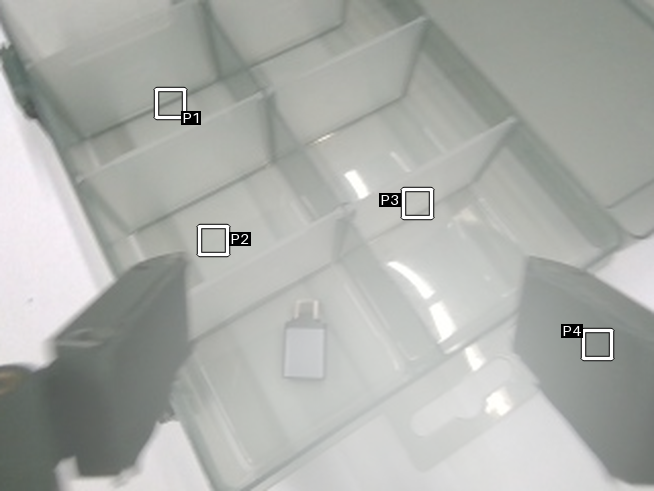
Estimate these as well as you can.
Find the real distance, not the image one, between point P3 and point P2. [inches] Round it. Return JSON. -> {"answer_in": 3}
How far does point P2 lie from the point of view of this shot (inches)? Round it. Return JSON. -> {"answer_in": 7}
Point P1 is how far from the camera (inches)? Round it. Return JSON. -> {"answer_in": 7}
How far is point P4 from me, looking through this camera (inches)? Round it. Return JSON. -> {"answer_in": 3}
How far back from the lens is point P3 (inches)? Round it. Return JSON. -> {"answer_in": 6}
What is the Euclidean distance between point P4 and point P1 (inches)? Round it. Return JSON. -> {"answer_in": 7}
